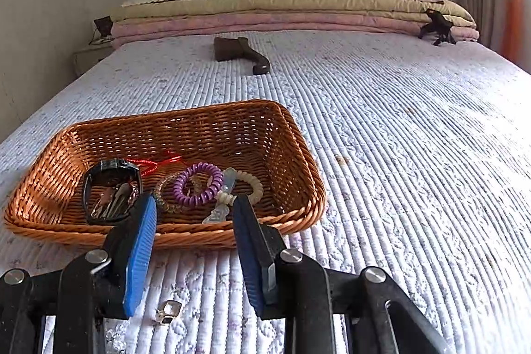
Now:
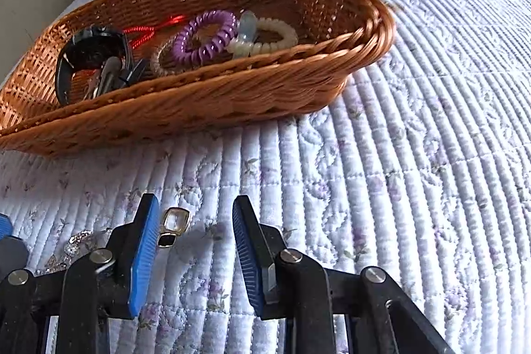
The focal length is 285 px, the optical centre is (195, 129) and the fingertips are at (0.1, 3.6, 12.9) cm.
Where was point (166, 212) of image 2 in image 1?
[165, 303]
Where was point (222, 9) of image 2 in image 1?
[210, 155]
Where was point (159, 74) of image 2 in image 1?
[163, 210]
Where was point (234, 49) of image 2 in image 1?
[219, 197]
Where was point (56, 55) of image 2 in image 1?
[67, 158]
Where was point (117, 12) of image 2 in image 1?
[124, 134]
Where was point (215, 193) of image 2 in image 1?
[198, 294]
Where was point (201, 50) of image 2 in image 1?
[197, 196]
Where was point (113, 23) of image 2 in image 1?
[120, 143]
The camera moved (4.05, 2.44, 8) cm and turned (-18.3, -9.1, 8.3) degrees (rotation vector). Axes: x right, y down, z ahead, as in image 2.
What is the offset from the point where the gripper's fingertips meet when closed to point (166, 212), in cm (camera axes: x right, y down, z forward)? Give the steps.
Same point in image 1: (165, 303)
Lens distortion: large, but it mostly cancels out here
Corrected for the turn = (165, 303) rotated by (18.3, 9.1, -8.3) degrees = (228, 195)
Parallax in x = 228 - 166 = 62 px
Pixels from centre = 228 - 195 = 33 px
Depth = (focal length · move right - pixels from centre · move ahead) / parallax = (285 · 4.05 - 33 · 8) / 62 = (1154.25 - 264) / 62 = 890.25 / 62 = 14.4 cm
Right of the camera = (x - centre x) · depth / focal length = (166 - 195) · 14.4 / 285 = -1.5 cm
Down from the camera = (y - centre y) · depth / focal length = (212 - 129) · 14.4 / 285 = 4.2 cm
Offset = (right, down, depth) - fingertips = (-1.5, 4.2, 14.4) - (0.1, 3.6, 12.9) = (-1.6, 0.6, 1.5) cm
Would closing now pinch that exact spot? maybe
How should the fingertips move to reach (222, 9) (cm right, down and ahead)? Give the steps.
Same point in image 1: (210, 155)
Lens distortion: too large to triangulate
Depth by eye ≈ 24.7 cm
Right of the camera ≈ 2.5 cm
Down from the camera ≈ -11.2 cm
Offset = (right, down, depth) - fingertips = (2.5, -11.2, 24.7) - (0.1, 3.6, 12.9) = (2.4, -14.8, 11.8) cm
Would closing now pinch that exact spot? no
